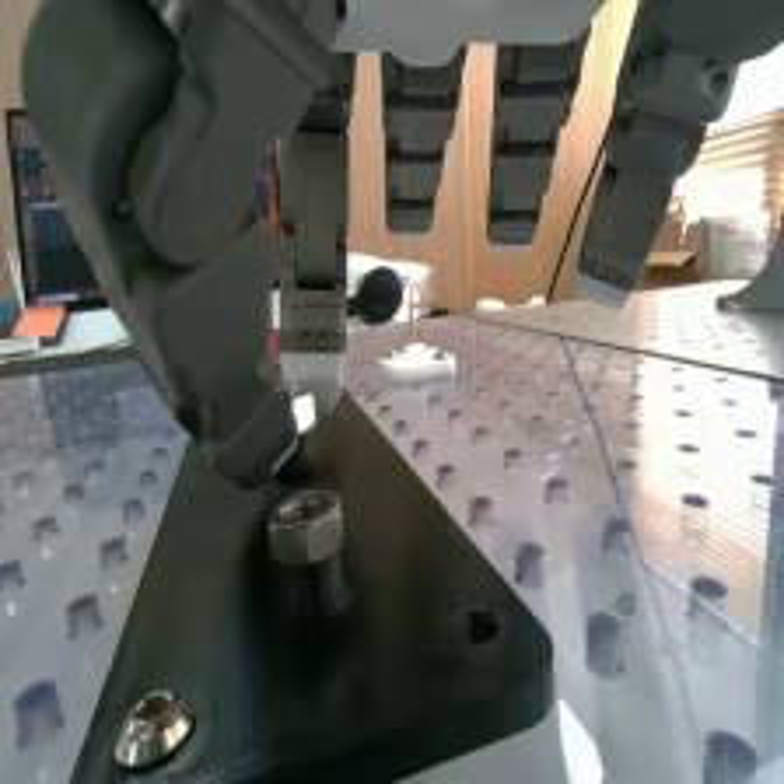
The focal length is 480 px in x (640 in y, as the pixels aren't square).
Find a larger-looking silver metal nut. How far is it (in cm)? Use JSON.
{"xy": [306, 526], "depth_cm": 8.2}
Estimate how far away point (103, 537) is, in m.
0.14
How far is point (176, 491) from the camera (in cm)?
14.3
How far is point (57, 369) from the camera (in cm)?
83.2
